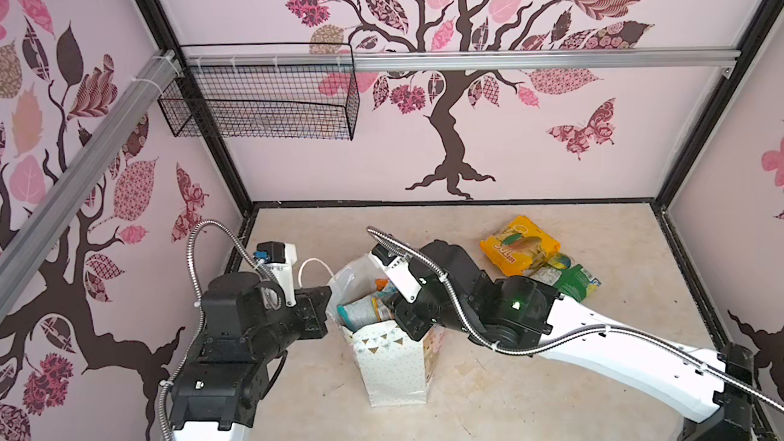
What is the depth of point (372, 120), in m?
1.079
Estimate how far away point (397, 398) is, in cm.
86.8
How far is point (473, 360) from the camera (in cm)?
94.1
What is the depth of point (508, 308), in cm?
49.1
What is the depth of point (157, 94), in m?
0.824
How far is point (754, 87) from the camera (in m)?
0.948
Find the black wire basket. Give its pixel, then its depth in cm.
(310, 90), 96.4 cm
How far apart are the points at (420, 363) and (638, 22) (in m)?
0.817
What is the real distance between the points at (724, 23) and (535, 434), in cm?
92.6
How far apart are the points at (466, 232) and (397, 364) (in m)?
0.513
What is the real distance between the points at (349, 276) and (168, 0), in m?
0.643
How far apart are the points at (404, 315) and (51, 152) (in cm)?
56.8
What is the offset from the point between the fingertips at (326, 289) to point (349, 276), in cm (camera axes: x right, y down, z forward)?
2.1, -1.5, 8.9
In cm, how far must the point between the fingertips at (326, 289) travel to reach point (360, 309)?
9.9
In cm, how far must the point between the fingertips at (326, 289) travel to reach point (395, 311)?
17.3
